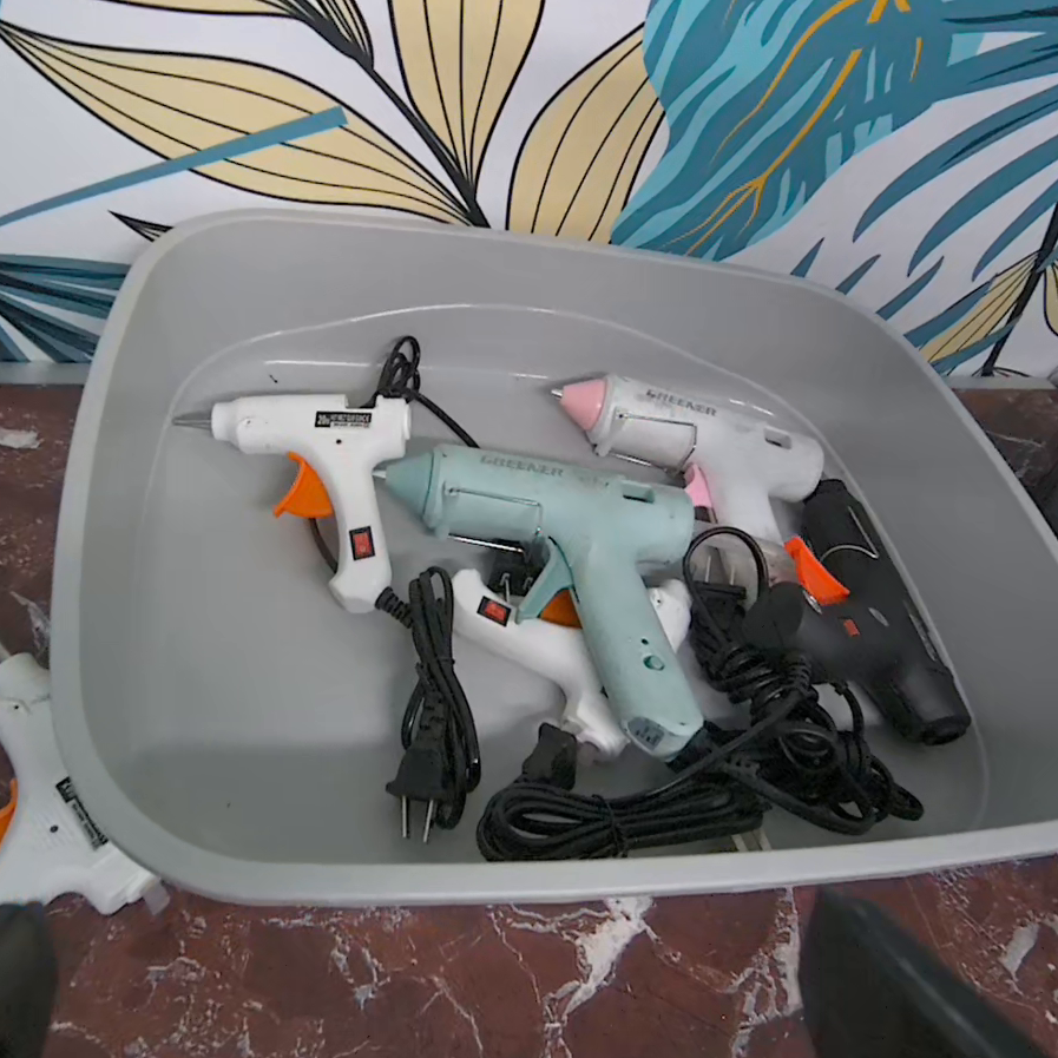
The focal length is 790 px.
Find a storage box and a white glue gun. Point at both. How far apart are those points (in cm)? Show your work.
Storage box: at (228, 704), depth ≈ 34.9 cm
White glue gun: at (337, 439), depth ≈ 40.3 cm
Offset across the image ≈ 12.0 cm
Depth offset = 40.3 - 34.9 = 5.4 cm
Distance = √(offset across the image² + depth offset²) = √(12.0² + 5.4²) = 13.2 cm
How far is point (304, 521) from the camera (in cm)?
41.3
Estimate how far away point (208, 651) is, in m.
0.361
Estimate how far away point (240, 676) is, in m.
0.358
